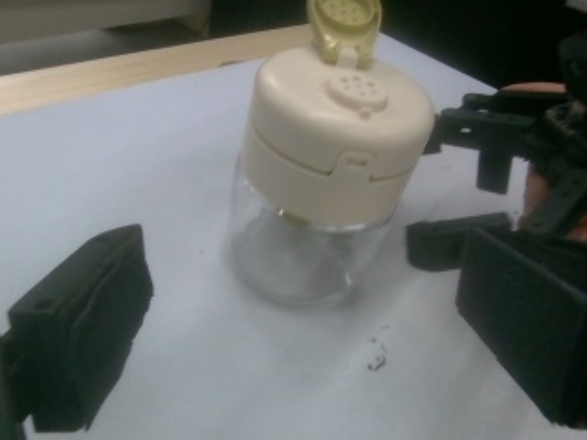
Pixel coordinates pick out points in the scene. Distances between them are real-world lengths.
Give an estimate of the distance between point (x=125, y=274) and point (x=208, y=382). 12.2cm
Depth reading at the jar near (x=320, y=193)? 16.2cm
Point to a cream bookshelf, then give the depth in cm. not in frame
